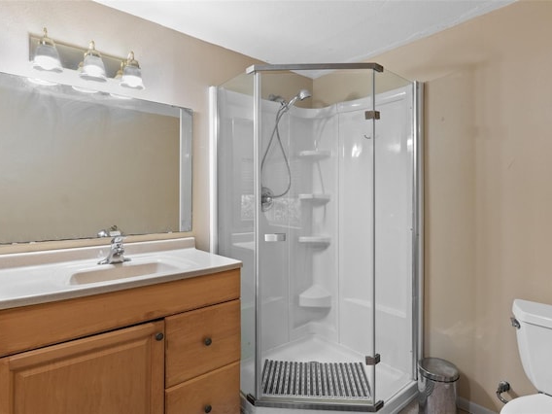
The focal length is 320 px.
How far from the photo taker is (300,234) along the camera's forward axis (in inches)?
80.2

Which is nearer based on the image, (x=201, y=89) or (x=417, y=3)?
(x=417, y=3)

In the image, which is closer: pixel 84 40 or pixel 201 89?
pixel 84 40

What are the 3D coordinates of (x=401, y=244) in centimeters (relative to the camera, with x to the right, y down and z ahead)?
(83, 25, 207)

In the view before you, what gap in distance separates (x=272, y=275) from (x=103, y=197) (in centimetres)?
102

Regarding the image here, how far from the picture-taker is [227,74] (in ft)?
7.26

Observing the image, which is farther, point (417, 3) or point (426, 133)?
point (426, 133)

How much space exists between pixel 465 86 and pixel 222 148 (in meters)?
1.49

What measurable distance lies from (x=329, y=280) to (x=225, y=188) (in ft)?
2.98

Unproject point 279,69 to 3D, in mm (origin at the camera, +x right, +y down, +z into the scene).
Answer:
(21, -757, 1773)

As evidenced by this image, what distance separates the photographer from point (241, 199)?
1911mm

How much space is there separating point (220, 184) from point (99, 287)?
104 centimetres

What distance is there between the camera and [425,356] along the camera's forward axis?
80.2 inches

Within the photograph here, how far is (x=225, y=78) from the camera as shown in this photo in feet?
7.24

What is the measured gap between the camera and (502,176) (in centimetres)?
167

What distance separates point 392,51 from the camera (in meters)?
2.18

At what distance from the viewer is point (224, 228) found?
6.78ft

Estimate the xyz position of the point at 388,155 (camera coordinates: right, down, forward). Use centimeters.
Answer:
(73, -33, 205)

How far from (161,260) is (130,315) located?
457 millimetres

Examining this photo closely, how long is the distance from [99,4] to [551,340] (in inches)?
106

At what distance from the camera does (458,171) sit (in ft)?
6.10
